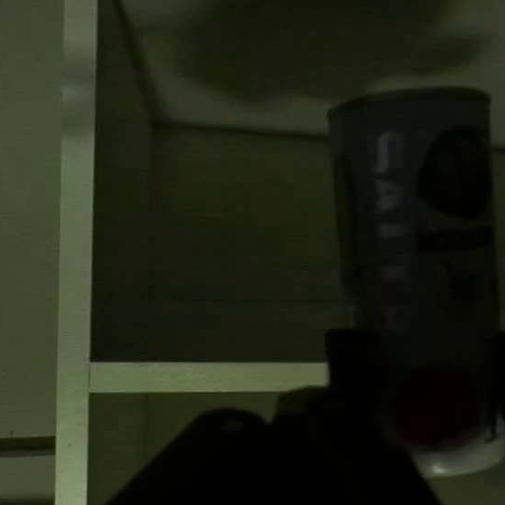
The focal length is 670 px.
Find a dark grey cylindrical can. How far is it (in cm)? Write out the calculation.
Position in the image: (407, 134)
Endpoints: (408, 91), (425, 447)
Apparent span = √((425 - 408)² + (447 - 91)²) = 356 px
True span ≈ 8.2 cm
Distance = focal length · true span / apparent span = 670 · 8.2 / 356 = 15.4 cm
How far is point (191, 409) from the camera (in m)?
0.656
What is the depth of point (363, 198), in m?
0.158
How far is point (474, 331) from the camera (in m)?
0.158
